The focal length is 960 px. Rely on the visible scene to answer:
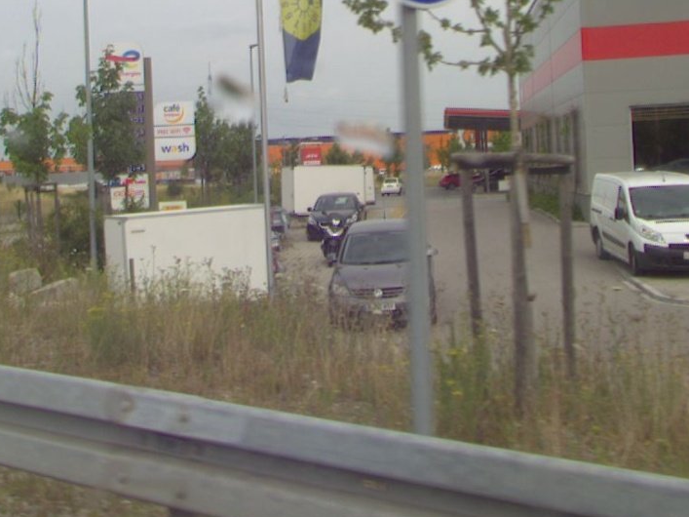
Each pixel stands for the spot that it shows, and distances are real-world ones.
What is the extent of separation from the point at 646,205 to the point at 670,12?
1163 cm

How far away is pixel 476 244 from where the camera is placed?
6729 millimetres

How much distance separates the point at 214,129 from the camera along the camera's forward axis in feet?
132

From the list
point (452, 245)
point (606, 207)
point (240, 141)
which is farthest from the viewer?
point (240, 141)

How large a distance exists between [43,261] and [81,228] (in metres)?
4.18

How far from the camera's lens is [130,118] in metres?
25.3

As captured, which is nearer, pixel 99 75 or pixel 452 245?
pixel 99 75

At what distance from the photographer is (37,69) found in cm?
2058

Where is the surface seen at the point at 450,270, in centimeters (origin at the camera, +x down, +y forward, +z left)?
(24, 2271, -240)

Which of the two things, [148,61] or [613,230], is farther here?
[148,61]

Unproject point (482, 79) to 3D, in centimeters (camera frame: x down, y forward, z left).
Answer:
(-120, 670, -95)

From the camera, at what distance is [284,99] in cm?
1436

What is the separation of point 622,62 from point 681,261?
1334 centimetres

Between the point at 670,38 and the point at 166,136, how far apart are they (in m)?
16.2

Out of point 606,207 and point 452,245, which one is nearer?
point 606,207

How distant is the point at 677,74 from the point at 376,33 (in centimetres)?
2610

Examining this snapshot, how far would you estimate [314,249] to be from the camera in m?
29.8

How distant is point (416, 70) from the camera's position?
1029 cm

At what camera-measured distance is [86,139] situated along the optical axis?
21.1 metres

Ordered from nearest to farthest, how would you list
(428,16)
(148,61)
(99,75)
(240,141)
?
(428,16) < (99,75) < (148,61) < (240,141)

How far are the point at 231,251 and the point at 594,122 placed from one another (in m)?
18.4

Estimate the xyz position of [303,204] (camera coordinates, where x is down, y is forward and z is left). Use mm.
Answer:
(-2082, 38212, 1685)

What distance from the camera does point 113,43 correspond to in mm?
30643
